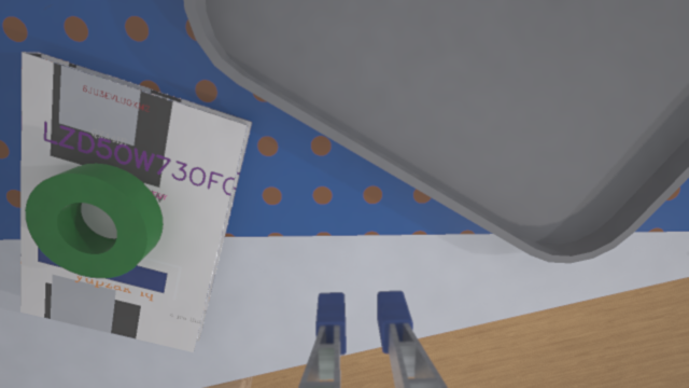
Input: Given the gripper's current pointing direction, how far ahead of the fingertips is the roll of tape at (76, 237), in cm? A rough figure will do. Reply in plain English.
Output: Along the gripper's pointing direction, the roll of tape at (76, 237) lies ahead of the fingertips by 8 cm.
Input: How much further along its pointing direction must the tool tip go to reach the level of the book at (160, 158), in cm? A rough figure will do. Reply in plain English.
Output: The gripper's remaining advance to be level with the book at (160, 158) is 8 cm.
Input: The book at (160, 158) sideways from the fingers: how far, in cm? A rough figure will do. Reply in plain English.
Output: The lateral offset of the book at (160, 158) from the gripper fingertips is 11 cm left.
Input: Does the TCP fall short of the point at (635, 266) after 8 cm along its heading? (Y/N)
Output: Y
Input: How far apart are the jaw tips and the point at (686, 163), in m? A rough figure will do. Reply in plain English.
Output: The Euclidean distance from the gripper fingertips to the point at (686, 163) is 0.21 m.
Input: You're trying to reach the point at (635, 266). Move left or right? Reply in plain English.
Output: To line up with the point at (635, 266), the gripper must shift right.
